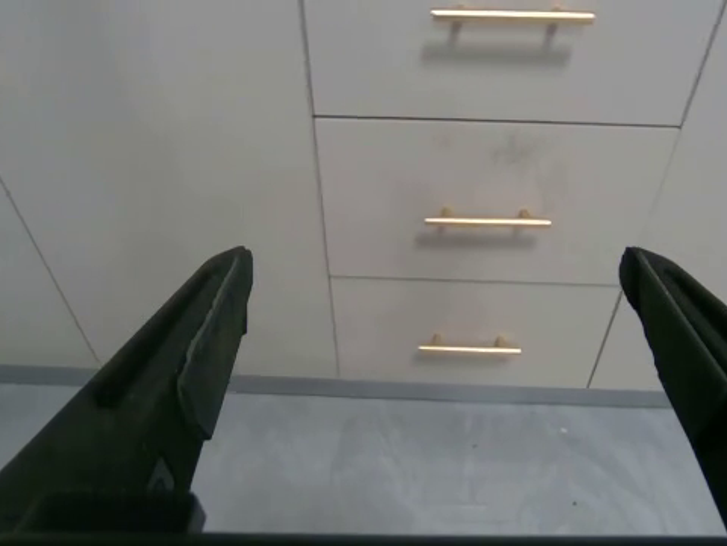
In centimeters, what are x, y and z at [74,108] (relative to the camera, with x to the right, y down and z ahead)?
(-30.5, -17.5, 55.4)

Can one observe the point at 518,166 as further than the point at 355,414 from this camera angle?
No

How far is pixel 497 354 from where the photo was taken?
68.0 centimetres

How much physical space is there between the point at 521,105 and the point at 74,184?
0.52 m

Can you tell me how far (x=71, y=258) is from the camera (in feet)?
2.24

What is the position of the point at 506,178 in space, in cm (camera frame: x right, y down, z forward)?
(16.0, -10.5, 54.0)

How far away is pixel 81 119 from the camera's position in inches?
22.05

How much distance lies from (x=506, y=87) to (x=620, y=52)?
0.357 ft

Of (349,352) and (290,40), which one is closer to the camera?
(290,40)

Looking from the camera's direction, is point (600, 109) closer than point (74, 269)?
Yes

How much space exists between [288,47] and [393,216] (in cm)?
21.0

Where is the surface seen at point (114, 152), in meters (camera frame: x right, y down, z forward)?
(-0.277, -0.135, 0.580)

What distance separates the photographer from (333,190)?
57.5 centimetres

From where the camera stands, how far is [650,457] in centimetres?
72.6

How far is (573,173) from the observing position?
0.53m

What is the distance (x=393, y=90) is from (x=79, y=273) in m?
0.49

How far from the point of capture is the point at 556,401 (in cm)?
81.2

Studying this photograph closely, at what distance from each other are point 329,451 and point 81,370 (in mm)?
410

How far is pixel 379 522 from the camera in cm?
70.1

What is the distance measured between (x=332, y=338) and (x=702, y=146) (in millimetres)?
515

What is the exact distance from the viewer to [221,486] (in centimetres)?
76.0
